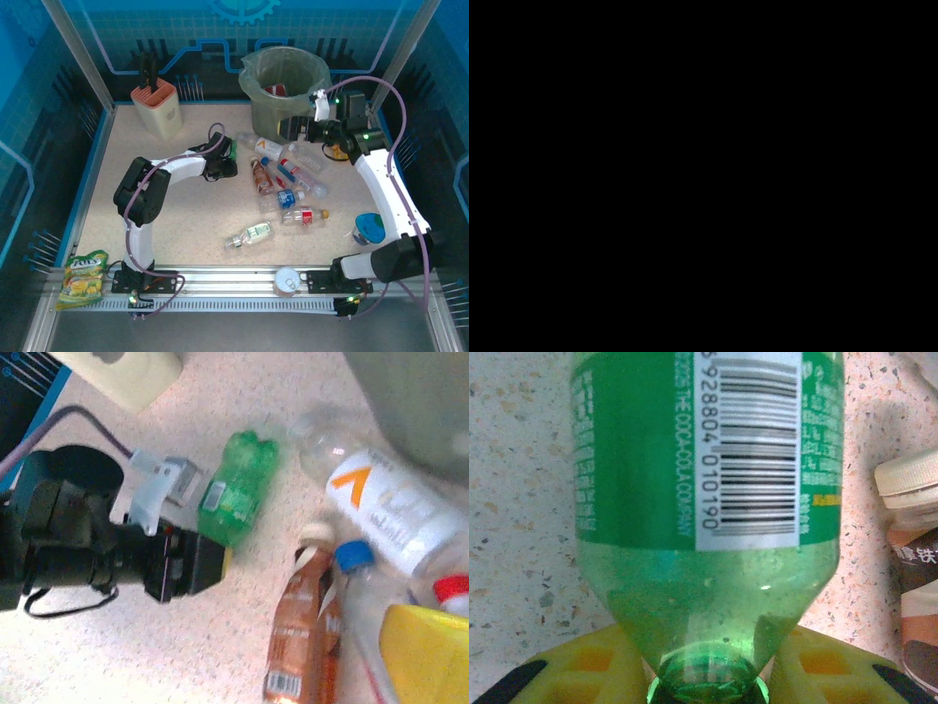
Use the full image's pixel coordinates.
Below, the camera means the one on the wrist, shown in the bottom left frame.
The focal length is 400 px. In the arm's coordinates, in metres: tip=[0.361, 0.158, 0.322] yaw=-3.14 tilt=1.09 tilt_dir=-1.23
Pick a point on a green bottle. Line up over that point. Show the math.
Green bottle: pixel (238, 491)
Spot straight below the gripper: (375, 682)
Error right in the picture: about -0.091 m
Error up in the picture: about 0.180 m
Picture right, in the arm's axes = (cos(yaw), sin(yaw)) = (cos(-3.14), sin(-3.14)) = (-1.000, -0.002)
Picture up, in the arm's axes = (-sin(yaw), cos(yaw)) = (0.002, -1.000)
Move = error right * picture right + error up * picture up = -0.091 * (-1.000, -0.002) + 0.180 * (0.002, -1.000) = (0.091, -0.180) m
New position = tip + move = (0.361, 0.158) + (0.091, -0.180) = (0.452, -0.022) m
Distance to move = sqrt(0.091^2 + (-0.180)^2) = 0.202 m
Lined up to begin with (within 0.02 m)? 0.202 >= 0.02, so no
